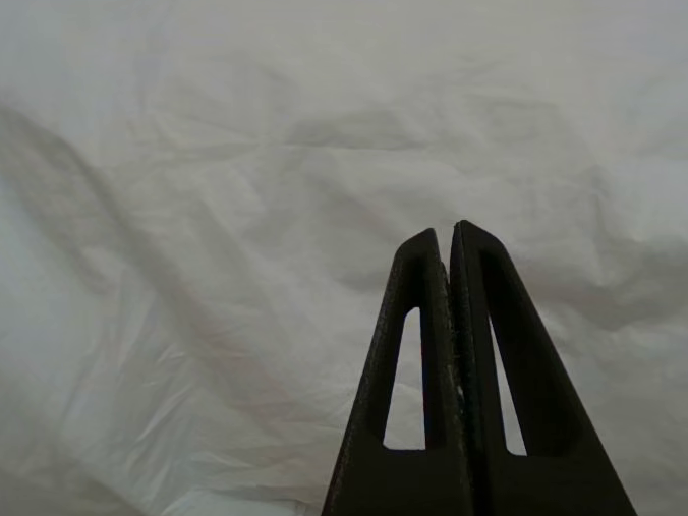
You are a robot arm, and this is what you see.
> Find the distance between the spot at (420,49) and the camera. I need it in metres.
0.429 metres
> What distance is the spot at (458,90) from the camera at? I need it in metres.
0.417 metres
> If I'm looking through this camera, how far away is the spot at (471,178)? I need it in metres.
0.405 metres
